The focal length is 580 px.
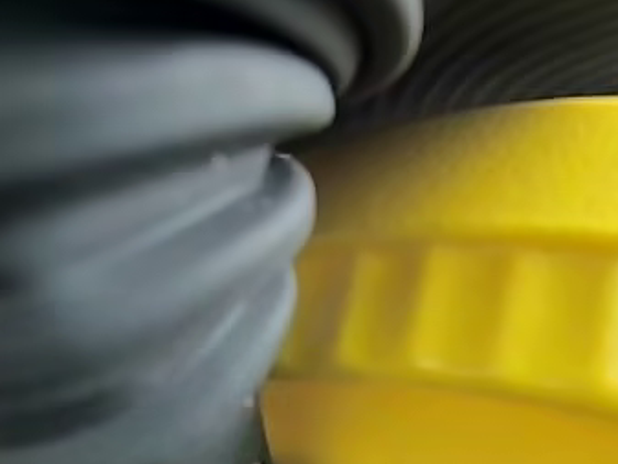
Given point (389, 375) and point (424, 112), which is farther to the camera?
point (424, 112)

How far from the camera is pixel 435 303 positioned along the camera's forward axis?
2.78 inches

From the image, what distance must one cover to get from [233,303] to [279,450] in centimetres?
5.8

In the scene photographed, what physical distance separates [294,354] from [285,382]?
1.1 cm

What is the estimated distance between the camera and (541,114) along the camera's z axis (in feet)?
0.255

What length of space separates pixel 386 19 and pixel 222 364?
0.140ft

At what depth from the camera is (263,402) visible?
0.321 feet

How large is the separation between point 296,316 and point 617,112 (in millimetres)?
50

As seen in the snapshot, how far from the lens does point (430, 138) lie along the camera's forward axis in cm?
8.4

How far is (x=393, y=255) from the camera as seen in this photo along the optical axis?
0.075 m

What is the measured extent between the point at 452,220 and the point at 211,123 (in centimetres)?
3.3

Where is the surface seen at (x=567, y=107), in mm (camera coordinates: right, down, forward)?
(35, -17, 76)

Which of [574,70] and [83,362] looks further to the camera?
[574,70]

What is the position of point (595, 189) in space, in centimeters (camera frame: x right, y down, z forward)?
(3.5, -0.5, 6.8)

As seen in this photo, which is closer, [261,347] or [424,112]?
[261,347]

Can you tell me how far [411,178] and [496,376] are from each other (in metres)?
0.030

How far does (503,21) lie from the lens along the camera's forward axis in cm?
8.2

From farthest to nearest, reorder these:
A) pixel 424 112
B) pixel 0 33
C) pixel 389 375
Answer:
pixel 424 112, pixel 389 375, pixel 0 33

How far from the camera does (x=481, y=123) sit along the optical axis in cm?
8.2

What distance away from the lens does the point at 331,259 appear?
79mm

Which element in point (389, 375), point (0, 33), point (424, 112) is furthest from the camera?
point (424, 112)

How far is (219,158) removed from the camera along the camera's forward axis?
0.062 m

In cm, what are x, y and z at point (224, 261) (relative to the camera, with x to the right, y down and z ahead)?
(-0.9, 0.3, 6.3)
